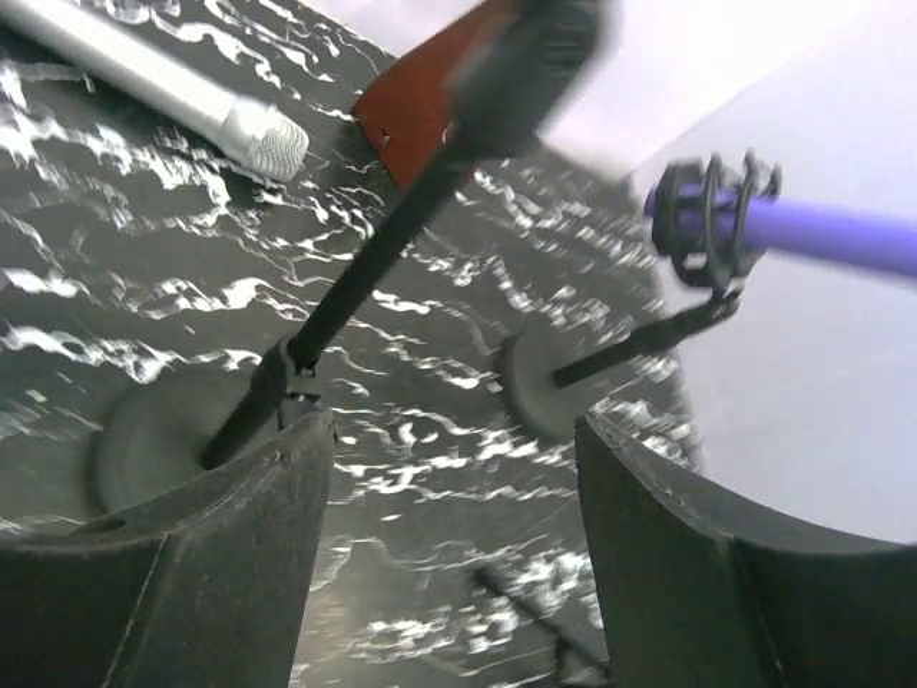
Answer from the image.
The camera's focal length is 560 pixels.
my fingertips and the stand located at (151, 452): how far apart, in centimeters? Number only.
23
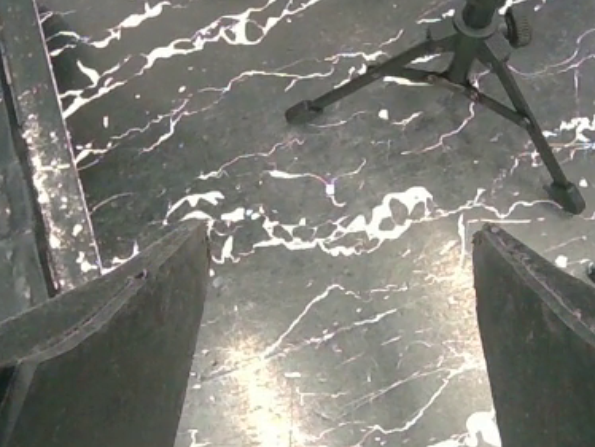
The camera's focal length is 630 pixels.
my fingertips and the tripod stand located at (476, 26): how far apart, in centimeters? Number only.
19
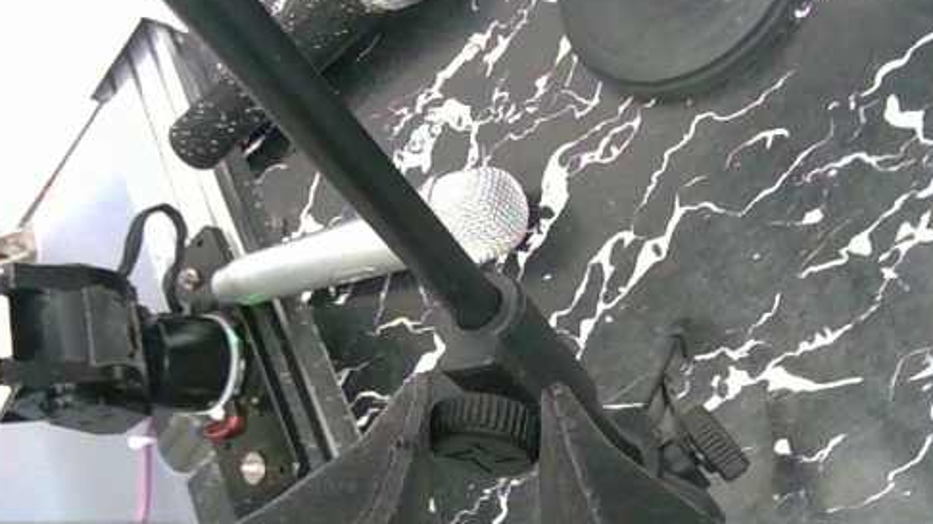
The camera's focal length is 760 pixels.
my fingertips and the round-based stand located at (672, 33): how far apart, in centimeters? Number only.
23
